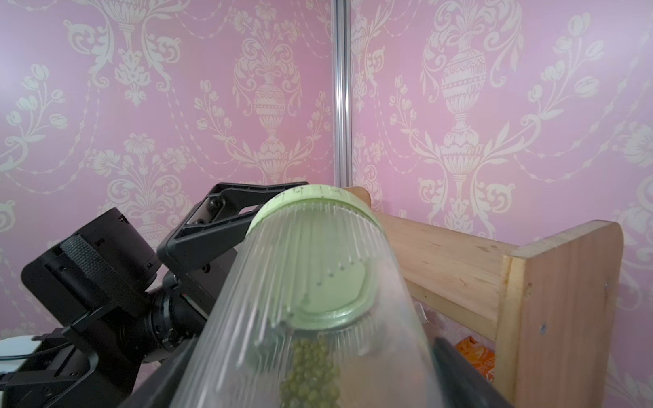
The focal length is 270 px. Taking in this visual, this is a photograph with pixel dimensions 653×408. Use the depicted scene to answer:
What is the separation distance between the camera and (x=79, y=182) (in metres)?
0.464

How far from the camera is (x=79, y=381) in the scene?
7.14 inches

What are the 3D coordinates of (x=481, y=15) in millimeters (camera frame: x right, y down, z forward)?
(252, -288, 457)

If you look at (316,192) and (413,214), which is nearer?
(316,192)

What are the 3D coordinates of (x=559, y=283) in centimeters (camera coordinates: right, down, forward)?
(17.8, 5.7, 22.1)

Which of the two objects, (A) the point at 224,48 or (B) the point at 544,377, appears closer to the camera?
(B) the point at 544,377

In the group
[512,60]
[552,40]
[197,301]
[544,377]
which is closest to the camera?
[197,301]

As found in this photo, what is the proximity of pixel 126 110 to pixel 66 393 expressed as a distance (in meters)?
0.469

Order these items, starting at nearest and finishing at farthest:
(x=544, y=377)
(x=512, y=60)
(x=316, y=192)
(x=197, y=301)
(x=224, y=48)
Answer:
(x=316, y=192), (x=197, y=301), (x=544, y=377), (x=512, y=60), (x=224, y=48)

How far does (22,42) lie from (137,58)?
15.6 centimetres

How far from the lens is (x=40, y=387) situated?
175 millimetres

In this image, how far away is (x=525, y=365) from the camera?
0.207m

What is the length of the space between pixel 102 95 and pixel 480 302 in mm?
639

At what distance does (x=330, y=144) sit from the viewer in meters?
0.762

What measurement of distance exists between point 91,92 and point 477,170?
0.696 m

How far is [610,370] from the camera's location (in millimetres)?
380

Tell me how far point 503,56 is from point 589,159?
184mm

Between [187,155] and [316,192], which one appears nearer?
[316,192]

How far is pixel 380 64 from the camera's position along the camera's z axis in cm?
64.6

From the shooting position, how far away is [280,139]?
675 mm

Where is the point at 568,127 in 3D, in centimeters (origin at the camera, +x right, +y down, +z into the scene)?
(32.5, -9.7, 38.7)

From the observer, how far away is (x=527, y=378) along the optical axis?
210mm

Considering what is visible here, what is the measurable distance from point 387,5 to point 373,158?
318 mm
